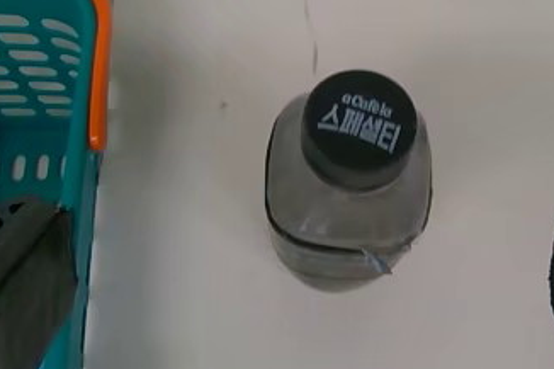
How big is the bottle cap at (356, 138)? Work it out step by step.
Actual size ≈ 4.1 cm
Edges: (346, 188), (370, 71)
Size in pixels = √((370 − 346)² + (188 − 71)²) = 119 px
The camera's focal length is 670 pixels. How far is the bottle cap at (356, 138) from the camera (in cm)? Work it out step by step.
Depth = focal length × actual size / size in pixels = 670 × 4.1 / 119 = 23.1 cm
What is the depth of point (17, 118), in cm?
50.9
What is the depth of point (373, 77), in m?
0.229
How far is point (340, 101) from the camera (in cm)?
22.4
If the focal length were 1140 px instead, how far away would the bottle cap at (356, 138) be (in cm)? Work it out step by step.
Depth = focal length × actual size / size in pixels = 1140 × 4.1 / 119 = 39.3 cm
